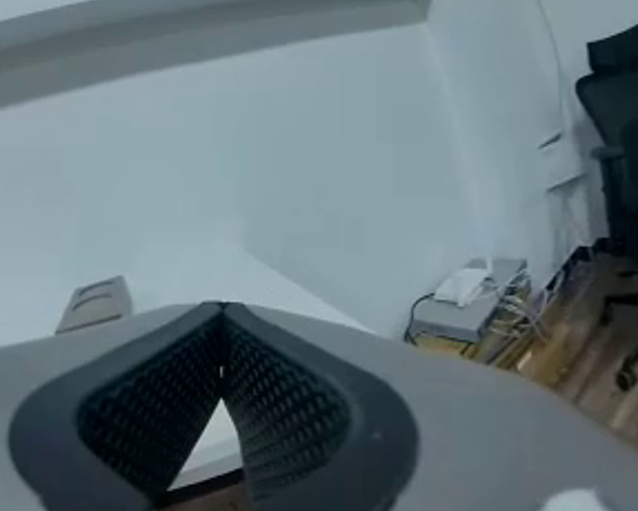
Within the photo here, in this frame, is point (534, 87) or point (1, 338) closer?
point (1, 338)

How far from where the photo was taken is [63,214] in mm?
706

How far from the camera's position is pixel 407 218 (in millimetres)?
1216

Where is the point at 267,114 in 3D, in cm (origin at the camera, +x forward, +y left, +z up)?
(91.2, 13.9, 40.6)

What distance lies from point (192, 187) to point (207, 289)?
0.956 ft

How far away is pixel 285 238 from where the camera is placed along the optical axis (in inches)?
39.65

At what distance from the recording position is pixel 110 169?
0.739 m

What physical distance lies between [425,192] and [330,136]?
440mm

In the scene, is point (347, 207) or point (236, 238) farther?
point (347, 207)

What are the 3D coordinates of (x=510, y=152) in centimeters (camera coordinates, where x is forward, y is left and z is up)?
(133.3, -81.2, 37.5)

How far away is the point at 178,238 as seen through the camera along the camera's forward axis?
0.862 m

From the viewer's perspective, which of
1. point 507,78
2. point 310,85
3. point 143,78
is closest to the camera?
point 143,78

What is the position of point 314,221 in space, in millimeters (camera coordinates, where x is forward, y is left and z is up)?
(1043, 12, 102)

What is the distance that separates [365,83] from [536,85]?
942 mm

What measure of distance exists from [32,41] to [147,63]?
0.339 metres

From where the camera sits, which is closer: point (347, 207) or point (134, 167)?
point (134, 167)

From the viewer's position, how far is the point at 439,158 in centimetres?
125.5

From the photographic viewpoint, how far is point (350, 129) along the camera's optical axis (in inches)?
41.41

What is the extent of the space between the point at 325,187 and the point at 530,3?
4.608 ft

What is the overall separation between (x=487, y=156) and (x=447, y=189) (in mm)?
213

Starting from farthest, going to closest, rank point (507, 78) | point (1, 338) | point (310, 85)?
point (507, 78)
point (310, 85)
point (1, 338)

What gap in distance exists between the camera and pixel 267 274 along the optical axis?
767 millimetres

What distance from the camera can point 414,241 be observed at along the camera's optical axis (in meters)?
1.245
